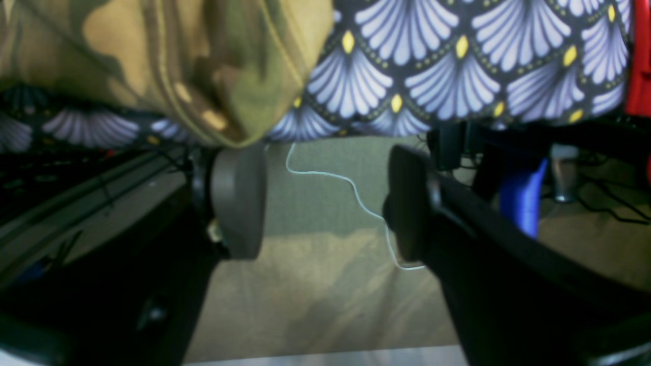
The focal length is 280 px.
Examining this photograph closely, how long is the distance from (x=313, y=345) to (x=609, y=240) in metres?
1.272

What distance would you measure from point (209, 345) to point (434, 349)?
95.3 cm

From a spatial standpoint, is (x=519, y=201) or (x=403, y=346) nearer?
(x=519, y=201)

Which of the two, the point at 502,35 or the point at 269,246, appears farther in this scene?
the point at 269,246

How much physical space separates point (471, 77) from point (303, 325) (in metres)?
1.187

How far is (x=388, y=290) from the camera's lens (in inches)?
42.47

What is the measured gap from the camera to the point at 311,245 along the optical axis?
38.62 inches

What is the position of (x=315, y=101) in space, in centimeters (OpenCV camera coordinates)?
(-0.4, -3.0, 10.4)

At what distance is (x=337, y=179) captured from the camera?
2.916 feet

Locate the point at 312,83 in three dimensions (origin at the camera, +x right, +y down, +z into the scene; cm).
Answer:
(-0.5, -3.6, 10.1)

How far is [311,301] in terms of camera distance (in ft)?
3.510

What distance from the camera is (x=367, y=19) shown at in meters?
0.094

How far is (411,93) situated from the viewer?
104mm

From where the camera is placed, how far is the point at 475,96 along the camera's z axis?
104mm

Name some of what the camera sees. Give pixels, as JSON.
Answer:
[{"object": "thin white thread", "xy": [356, 192]}]

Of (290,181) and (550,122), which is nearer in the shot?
(550,122)

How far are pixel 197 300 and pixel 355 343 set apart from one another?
1274 millimetres

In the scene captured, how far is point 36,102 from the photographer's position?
0.099 metres
